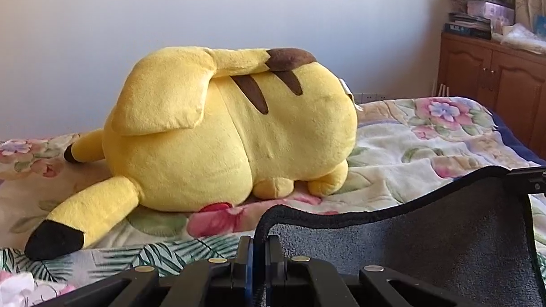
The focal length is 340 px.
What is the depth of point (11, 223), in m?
0.388
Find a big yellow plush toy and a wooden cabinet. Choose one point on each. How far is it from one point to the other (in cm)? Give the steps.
Big yellow plush toy: pixel (232, 129), depth ~ 45.6 cm
Wooden cabinet: pixel (528, 88), depth ~ 106.7 cm
Difference in the image plane ~ 120.7 cm
Depth difference = 106.7 - 45.6 = 61.1 cm
Distance = sqrt(difference in the image plane**2 + depth difference**2) = sqrt(120.7**2 + 61.1**2) = 135.3 cm
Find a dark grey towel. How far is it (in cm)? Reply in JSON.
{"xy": [439, 250], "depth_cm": 21.0}
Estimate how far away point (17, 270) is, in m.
0.298
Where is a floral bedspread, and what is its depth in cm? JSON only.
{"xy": [416, 142], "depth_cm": 69.9}
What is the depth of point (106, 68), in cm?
132.2
